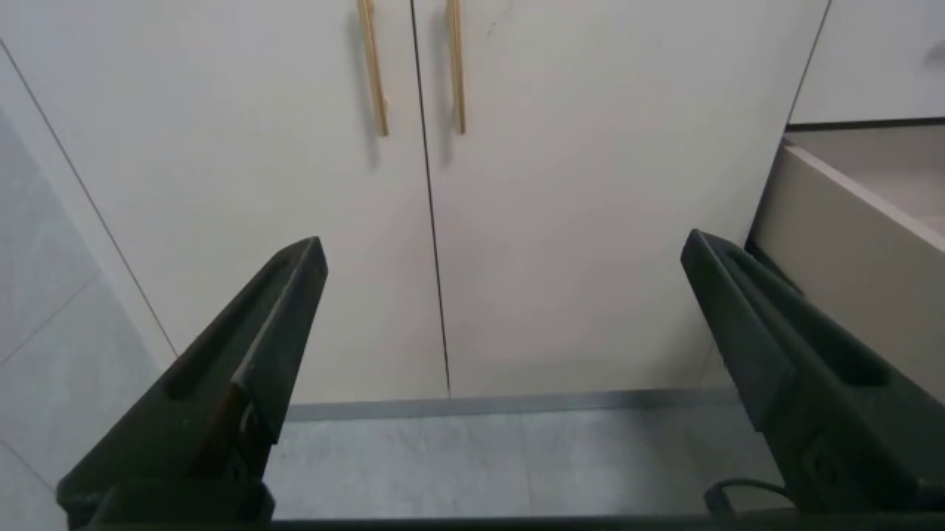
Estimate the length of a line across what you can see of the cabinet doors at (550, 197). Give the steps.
Actual size ≈ 35.1 cm
Endpoints: (433, 197), (758, 197)
Size in the image = 758 − 433 = 325 px
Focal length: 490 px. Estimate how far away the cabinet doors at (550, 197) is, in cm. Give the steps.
Depth = focal length × actual size ÷ size in the image = 490 × 35.1 ÷ 325 = 52.9 cm
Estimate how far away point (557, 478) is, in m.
0.695
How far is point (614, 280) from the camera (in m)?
0.583
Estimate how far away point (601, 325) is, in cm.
62.6
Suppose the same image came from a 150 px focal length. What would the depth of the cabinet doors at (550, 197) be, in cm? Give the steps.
Depth = focal length × actual size ÷ size in the image = 150 × 35.1 ÷ 325 = 16.2 cm
